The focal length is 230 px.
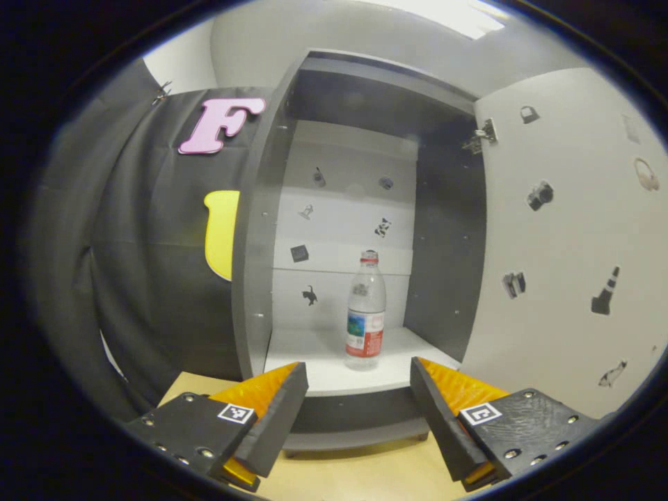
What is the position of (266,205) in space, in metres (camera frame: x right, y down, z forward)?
(-0.102, -0.076, 0.319)

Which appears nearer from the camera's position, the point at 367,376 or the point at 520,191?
the point at 520,191

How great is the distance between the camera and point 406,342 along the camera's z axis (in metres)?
0.463

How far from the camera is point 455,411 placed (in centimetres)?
6.4

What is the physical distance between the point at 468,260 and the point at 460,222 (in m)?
0.091

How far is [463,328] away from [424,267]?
0.207 metres

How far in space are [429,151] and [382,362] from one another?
0.586 metres

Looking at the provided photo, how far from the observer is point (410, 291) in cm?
56.3

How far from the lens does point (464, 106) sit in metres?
0.288

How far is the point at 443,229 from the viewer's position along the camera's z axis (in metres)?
0.441

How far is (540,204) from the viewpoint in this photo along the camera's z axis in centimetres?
19.1

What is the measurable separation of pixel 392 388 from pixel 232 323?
0.538 metres

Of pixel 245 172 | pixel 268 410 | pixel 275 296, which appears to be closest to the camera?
pixel 268 410

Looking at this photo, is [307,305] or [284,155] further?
[307,305]

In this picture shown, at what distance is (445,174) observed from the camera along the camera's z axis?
435 mm

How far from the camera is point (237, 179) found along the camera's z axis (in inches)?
25.74

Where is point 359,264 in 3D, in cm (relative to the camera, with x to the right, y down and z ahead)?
(6.3, 3.9, 55.3)

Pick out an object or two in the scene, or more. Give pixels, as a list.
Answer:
- grey cabinet (254, 277)
- cabinet door (569, 236)
- clear plastic bottle (364, 310)
